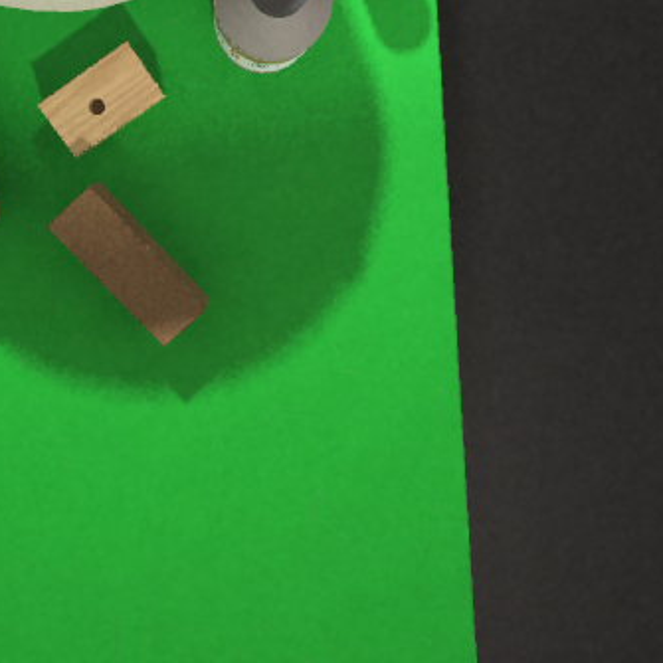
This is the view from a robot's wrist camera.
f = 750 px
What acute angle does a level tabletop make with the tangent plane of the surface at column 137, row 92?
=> approximately 0°
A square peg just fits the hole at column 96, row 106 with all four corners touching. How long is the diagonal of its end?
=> approximately 1.0 cm
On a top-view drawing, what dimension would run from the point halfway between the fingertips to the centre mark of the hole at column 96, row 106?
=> approximately 10.2 cm
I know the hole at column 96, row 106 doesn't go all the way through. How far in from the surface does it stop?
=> approximately 1.4 cm
